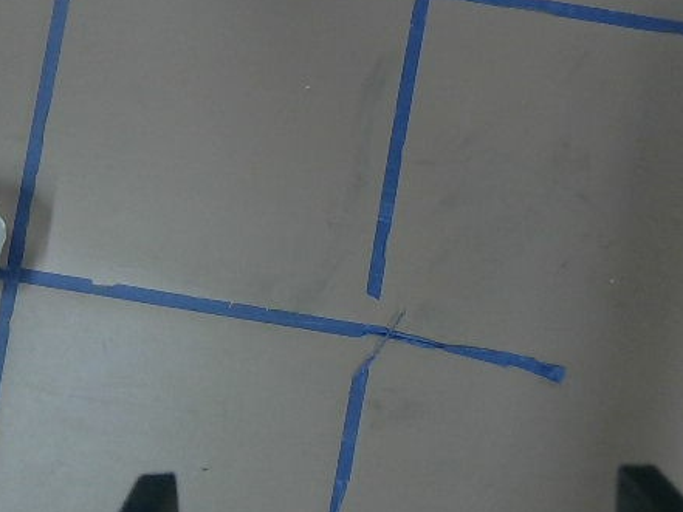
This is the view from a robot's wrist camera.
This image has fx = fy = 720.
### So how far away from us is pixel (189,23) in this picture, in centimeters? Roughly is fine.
49 centimeters, roughly.

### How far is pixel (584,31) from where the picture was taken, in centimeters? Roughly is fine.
Roughly 48 centimeters from the viewpoint.

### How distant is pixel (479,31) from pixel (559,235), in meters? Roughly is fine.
I'd say 0.15 meters.

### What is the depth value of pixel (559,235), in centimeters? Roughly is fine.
49 centimeters.

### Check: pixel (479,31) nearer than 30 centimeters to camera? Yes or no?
no

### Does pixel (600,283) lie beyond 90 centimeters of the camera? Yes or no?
no

